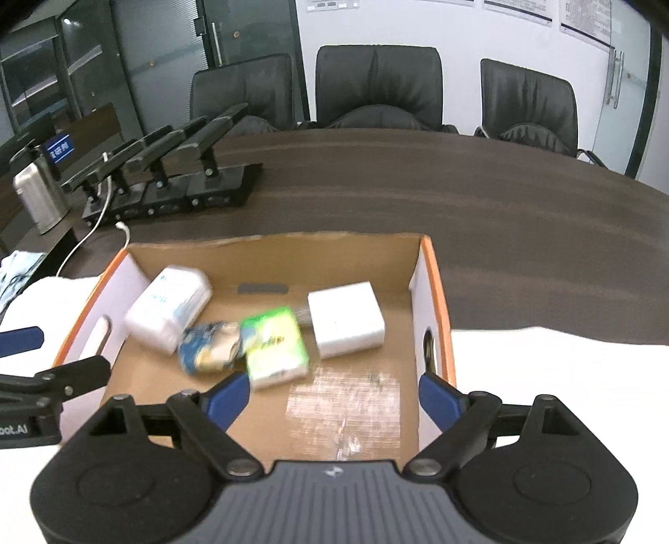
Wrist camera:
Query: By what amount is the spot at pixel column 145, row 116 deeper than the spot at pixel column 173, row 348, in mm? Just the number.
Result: 2214
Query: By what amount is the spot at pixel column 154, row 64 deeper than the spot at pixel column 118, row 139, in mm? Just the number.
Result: 484
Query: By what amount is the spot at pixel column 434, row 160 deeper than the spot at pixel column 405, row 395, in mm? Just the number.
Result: 283
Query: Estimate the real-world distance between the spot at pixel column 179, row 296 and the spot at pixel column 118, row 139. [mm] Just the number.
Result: 2149
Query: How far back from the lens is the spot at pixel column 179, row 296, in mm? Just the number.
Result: 268
